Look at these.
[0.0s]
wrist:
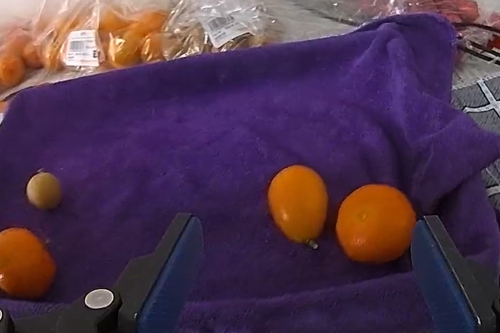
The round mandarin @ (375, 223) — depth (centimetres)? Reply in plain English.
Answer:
Somewhere near 18.3 centimetres.
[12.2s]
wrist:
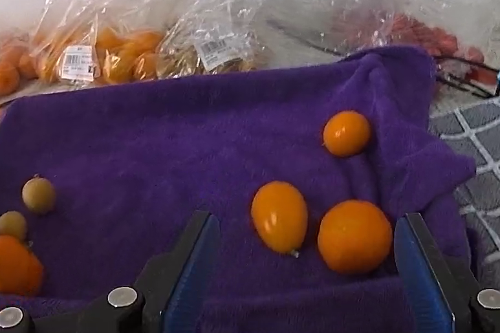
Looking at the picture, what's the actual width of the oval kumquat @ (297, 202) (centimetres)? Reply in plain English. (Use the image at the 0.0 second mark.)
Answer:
3.3 centimetres
